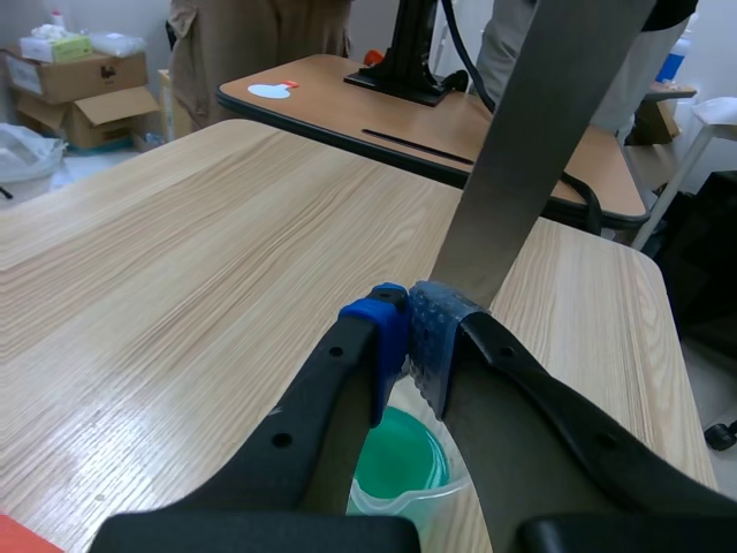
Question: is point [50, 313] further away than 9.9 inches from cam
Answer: Yes.

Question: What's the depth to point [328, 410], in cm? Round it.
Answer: 8 centimetres.

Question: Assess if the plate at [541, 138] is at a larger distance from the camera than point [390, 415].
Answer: No.

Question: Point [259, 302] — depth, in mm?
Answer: 366 millimetres.

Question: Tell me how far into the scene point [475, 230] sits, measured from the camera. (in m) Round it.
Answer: 0.16 metres.

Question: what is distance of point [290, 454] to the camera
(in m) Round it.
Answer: 0.07 metres.

